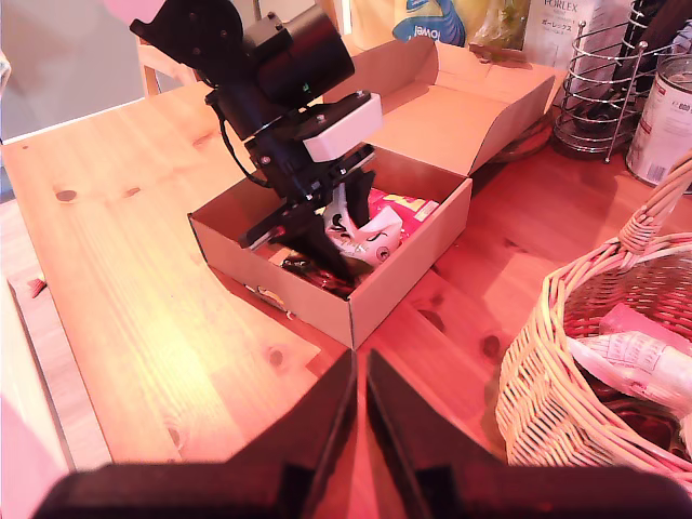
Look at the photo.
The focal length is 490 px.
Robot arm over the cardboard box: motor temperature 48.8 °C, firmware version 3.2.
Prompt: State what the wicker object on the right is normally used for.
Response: Holding or carrying things

Prompt: What is the distance between the camera and the white packet at pixel (639,357)?
Response: It's 259 mm away.

Prompt: Tell me if the wooden worktop at pixel (141,323) is nearer to the camera than 300 mm. Return a boolean.
Response: False

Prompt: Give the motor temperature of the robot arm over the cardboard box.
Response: 48.8 °C

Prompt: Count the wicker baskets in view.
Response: There is one wicker basket.

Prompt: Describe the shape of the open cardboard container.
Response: Rectangular

